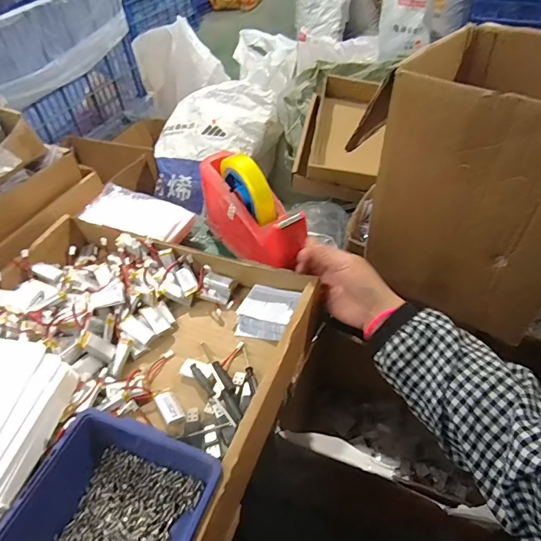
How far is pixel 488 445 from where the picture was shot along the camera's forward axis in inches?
13.14

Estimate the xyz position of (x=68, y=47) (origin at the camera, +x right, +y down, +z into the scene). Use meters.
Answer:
(-0.635, -0.707, 1.342)

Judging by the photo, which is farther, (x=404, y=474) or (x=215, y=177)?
(x=404, y=474)

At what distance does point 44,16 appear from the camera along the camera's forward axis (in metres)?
1.253

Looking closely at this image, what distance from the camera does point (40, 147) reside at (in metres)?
0.590

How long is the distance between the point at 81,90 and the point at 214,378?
54.64 inches

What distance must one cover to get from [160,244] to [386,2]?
2.500 m

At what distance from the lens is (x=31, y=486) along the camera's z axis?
1.081 feet

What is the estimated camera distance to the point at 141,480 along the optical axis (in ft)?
1.200

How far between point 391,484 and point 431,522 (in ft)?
0.418

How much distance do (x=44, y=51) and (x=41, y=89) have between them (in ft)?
0.355

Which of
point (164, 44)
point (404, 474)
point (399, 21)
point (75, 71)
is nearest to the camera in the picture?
point (404, 474)

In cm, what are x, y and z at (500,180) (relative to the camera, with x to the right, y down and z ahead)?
(28.1, -10.9, 47.9)

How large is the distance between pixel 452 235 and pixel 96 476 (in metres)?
0.505

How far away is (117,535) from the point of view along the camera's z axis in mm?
344

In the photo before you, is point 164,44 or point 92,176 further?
point 164,44

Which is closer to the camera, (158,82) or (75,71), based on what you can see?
(75,71)

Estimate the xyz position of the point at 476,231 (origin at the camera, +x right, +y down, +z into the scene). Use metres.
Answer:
(0.277, -0.052, 0.525)

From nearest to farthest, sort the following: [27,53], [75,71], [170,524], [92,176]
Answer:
[170,524]
[92,176]
[27,53]
[75,71]

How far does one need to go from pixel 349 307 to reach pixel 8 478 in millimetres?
342

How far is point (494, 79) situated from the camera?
0.739m

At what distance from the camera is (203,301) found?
520mm

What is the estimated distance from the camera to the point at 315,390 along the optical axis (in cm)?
117.7
